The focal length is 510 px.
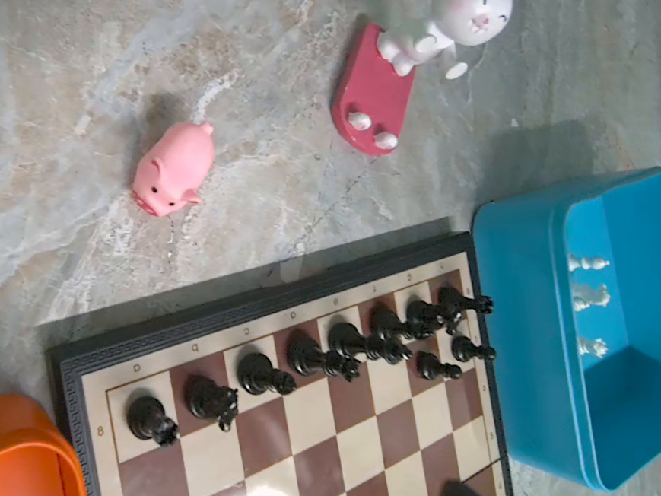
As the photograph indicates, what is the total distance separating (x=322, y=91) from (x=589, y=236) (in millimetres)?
301

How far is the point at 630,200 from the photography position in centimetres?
52.1

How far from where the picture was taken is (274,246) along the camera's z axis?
30.0 cm

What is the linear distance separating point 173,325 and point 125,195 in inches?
2.55

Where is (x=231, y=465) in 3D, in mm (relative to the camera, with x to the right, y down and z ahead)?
(-51, 101, 260)

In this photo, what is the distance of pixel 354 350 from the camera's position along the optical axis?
0.971ft

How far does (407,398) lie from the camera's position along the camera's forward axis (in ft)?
1.130

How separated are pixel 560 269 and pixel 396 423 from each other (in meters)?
0.140

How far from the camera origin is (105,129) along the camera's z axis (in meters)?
0.231

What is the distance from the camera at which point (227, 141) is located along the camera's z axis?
11.00 inches

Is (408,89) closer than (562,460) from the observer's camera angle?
Yes

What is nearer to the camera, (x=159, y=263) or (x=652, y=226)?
(x=159, y=263)

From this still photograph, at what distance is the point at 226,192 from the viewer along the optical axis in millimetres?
278

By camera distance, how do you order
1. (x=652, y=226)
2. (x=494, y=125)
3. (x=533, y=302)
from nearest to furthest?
(x=533, y=302) → (x=494, y=125) → (x=652, y=226)

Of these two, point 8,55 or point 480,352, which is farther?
point 480,352

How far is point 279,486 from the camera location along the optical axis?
280mm

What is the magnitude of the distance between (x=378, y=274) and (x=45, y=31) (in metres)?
0.226

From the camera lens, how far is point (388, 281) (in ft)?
1.104

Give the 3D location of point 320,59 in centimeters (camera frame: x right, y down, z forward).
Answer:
(-0.8, -11.0, 32.5)

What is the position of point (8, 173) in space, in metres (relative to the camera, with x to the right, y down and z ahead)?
(-0.143, -0.031, 0.201)

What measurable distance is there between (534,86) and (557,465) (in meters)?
0.269

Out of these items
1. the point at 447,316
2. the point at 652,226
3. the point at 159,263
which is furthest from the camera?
the point at 652,226

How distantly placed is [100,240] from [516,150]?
0.345 metres
